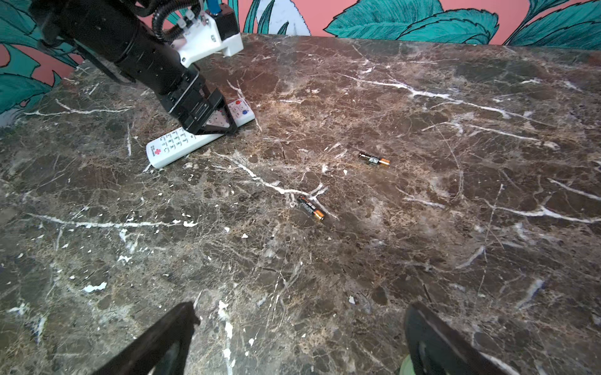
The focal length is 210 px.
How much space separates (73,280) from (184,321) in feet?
1.087

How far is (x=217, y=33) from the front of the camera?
27.4 centimetres

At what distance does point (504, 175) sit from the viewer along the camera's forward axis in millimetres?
274

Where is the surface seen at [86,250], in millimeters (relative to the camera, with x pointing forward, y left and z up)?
(301, 302, -76)

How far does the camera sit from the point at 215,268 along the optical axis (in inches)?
10.47

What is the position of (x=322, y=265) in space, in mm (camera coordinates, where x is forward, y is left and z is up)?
(251, -29, -80)

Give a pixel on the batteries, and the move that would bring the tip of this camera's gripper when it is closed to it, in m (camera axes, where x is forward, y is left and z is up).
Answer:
[310,208], offset (0.182, -0.018, 0.033)

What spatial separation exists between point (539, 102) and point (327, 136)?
0.321 m

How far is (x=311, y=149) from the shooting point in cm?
33.3

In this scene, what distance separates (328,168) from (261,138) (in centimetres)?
12.7

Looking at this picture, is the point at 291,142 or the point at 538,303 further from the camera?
the point at 291,142

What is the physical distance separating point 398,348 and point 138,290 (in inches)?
12.08

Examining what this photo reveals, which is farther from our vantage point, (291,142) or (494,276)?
(291,142)

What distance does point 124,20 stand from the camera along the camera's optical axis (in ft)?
0.708

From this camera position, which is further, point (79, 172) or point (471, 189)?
point (79, 172)

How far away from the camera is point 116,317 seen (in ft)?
0.833

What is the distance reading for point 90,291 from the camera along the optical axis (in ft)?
0.895

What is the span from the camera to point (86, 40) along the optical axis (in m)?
0.205
